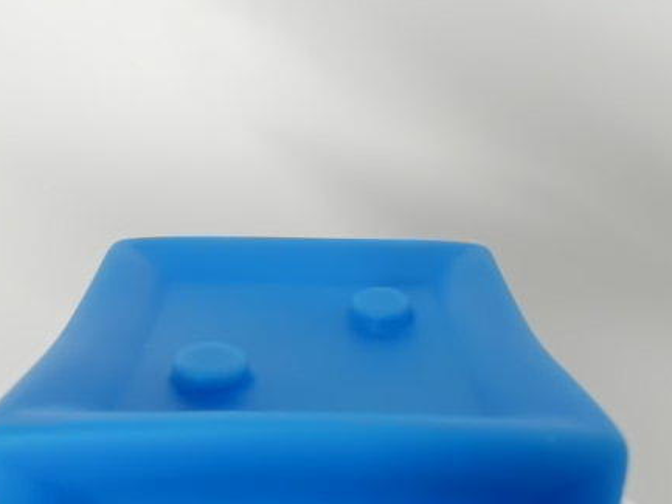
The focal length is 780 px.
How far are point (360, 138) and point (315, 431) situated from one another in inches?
5.87

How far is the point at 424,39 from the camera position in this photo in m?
0.203

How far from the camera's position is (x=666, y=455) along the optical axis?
24.2 cm

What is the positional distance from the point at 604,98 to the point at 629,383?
0.085 meters

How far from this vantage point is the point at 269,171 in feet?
0.698

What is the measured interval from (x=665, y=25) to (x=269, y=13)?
10.2 cm

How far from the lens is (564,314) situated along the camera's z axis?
8.95 inches

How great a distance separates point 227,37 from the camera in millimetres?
202

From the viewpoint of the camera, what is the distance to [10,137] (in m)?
0.208

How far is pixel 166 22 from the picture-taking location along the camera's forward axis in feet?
0.657

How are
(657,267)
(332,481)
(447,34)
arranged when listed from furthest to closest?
(657,267) > (447,34) > (332,481)

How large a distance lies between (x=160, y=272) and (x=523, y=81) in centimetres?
13.7

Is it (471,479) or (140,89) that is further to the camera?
(140,89)

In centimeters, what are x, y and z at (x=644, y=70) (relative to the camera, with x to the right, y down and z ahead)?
(8.1, -4.7, 20.7)

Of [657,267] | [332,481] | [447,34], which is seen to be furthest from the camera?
[657,267]

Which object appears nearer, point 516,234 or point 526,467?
point 526,467

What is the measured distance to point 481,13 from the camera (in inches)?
7.94

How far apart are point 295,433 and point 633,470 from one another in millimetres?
204

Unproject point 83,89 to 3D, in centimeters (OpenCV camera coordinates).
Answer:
(-6.7, -4.3, 20.5)

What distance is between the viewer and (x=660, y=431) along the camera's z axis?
0.786ft

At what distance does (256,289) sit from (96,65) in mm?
128

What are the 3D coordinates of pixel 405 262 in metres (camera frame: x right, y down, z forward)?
(0.009, 0.001, 0.105)
